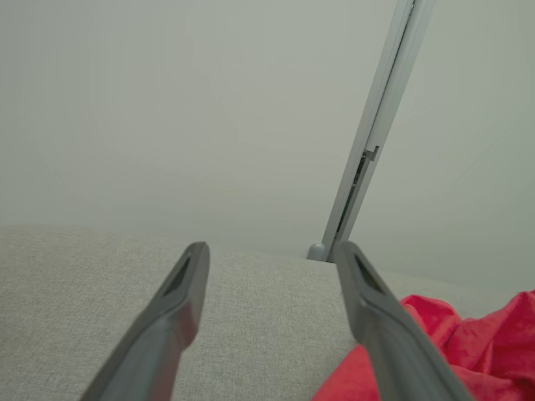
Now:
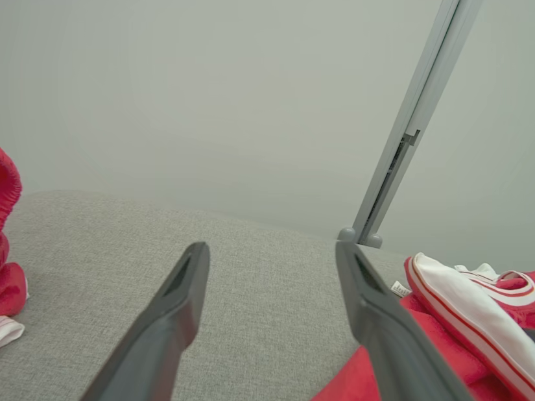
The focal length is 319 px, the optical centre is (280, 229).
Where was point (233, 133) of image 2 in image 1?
[196, 156]
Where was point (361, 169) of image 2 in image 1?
[326, 186]
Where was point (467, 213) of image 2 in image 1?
[431, 222]
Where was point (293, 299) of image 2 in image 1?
[253, 327]
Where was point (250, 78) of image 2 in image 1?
[211, 101]
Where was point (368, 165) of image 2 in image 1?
[332, 181]
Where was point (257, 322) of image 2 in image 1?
[214, 355]
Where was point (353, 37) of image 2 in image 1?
[309, 60]
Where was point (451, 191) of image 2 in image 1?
[414, 203]
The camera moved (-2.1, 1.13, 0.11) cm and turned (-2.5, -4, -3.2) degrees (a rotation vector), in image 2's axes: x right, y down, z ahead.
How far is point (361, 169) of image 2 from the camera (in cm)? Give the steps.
Match in image 1: (326, 186)
Lens distortion: small
Corrected for the turn = (326, 186) rotated by (2.5, 4, 3.2) degrees = (352, 174)
Shift in x = 352 - 361 = -9 px, too small to triangulate
Depth by eye ≈ 73.8 cm
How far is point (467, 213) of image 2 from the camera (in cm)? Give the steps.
Match in image 1: (431, 222)
Lens distortion: small
Corrected for the turn = (431, 222) rotated by (2.5, 4, 3.2) degrees = (460, 217)
Shift in x = 460 - 467 = -7 px, too small to triangulate
Depth by eye ≈ 78.1 cm
